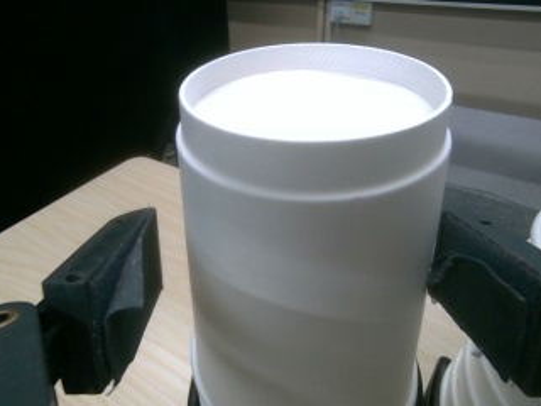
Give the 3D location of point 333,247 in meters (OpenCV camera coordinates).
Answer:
(0.012, 0.008, 0.067)

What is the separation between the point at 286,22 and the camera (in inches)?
47.08

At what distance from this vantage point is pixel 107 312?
0.069 m

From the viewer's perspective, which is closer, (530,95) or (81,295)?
(81,295)

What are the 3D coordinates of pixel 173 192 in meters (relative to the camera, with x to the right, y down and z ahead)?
(-0.133, -0.015, 0.497)

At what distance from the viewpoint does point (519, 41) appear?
1049mm

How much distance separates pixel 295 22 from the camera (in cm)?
118.4

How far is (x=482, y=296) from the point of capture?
7.7cm

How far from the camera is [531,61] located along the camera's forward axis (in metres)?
1.063

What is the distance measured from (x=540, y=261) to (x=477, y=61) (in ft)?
4.130

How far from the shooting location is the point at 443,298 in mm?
89

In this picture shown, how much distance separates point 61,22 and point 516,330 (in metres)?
0.943

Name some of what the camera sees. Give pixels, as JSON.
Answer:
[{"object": "top cup", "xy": [313, 210]}]

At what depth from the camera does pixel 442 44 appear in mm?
1106

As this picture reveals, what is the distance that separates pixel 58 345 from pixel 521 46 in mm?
1326

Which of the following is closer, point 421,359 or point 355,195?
point 355,195

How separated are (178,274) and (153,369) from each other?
10.2 cm
